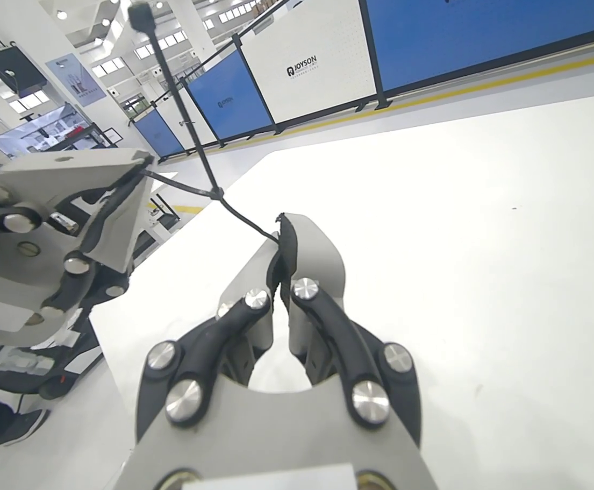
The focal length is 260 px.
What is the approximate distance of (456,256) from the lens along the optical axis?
9.31 inches

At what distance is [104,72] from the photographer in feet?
13.505

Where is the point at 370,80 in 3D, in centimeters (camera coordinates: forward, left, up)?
(213.1, -66.5, 147.6)

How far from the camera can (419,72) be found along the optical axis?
1905mm

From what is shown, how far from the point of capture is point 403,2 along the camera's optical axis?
163.5cm

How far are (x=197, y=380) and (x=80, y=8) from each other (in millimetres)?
6562

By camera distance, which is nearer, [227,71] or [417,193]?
[417,193]

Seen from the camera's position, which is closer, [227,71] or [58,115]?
[227,71]

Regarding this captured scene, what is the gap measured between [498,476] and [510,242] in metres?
0.175

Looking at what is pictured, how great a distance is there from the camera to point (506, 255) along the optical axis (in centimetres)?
21.8

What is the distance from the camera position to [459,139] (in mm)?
358

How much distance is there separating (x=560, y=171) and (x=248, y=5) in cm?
641.2

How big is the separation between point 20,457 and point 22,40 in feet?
14.724

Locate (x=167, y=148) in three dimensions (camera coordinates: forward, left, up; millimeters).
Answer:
(4419, 2439, 1860)

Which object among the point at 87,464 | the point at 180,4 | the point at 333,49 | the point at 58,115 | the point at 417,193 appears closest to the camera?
the point at 417,193

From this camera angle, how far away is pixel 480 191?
0.910 feet

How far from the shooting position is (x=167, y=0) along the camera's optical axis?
4100mm
